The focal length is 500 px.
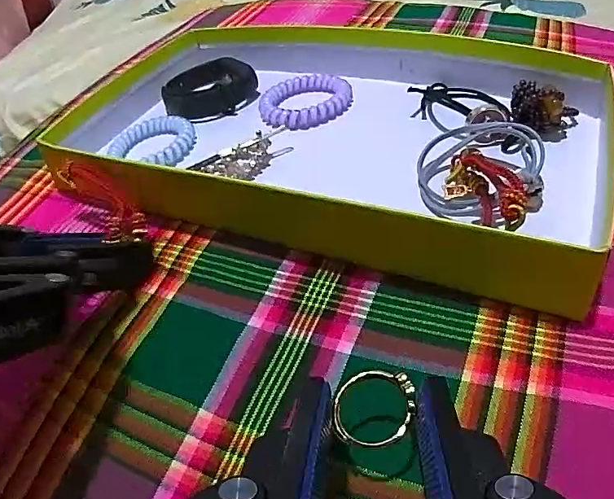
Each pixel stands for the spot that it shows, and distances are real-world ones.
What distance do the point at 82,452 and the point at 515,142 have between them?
0.733 feet

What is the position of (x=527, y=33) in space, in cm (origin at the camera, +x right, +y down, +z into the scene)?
(15.8, -16.2, 32.1)

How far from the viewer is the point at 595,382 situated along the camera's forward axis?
0.134m

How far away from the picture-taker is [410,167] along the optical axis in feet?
0.729

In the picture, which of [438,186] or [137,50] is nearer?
[438,186]

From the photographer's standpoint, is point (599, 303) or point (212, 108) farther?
point (212, 108)

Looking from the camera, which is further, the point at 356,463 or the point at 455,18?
the point at 455,18

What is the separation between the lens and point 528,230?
0.604ft

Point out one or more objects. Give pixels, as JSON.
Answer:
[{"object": "gold ring", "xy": [375, 410]}]

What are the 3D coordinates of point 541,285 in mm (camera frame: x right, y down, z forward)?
(74, 11, 147)

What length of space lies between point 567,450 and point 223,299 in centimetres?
13.0

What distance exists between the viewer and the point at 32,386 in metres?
0.171

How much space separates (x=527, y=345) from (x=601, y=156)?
10.8 centimetres

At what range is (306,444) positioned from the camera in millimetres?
93

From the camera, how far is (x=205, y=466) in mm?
141

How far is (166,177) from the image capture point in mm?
200

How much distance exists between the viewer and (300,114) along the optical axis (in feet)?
0.839

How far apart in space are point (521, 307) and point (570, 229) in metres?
0.047
